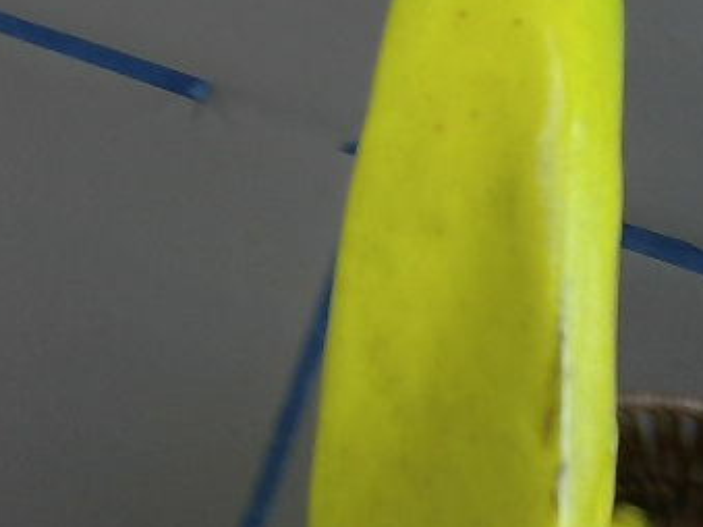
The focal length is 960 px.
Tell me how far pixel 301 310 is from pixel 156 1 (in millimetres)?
166

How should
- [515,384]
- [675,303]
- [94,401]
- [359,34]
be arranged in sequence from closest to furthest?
1. [515,384]
2. [675,303]
3. [359,34]
4. [94,401]

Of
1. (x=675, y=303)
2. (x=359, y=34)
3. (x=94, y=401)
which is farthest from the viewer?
(x=94, y=401)

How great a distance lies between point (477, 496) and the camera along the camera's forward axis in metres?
0.115

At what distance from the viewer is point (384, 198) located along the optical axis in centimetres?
12.7

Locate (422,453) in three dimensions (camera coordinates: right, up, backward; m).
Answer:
(0.009, -0.023, -0.118)

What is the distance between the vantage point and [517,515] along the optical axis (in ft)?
0.374

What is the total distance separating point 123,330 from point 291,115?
0.128 meters

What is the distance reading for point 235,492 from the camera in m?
0.431

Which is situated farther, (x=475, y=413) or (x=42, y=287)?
(x=42, y=287)

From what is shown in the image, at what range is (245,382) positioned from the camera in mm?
432

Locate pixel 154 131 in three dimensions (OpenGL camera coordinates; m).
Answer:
(-0.093, 0.062, -0.453)

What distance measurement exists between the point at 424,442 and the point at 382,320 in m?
0.016

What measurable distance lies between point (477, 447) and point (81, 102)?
1.288 ft

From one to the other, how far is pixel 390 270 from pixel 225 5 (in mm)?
348

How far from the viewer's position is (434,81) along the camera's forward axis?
127mm

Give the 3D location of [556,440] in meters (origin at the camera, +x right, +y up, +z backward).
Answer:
(0.024, -0.021, -0.114)

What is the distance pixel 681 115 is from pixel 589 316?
0.947 feet

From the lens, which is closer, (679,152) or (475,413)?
(475,413)

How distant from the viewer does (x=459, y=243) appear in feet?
0.389

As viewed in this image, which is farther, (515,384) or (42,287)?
(42,287)

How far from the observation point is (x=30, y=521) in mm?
463

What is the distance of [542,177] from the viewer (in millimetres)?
117
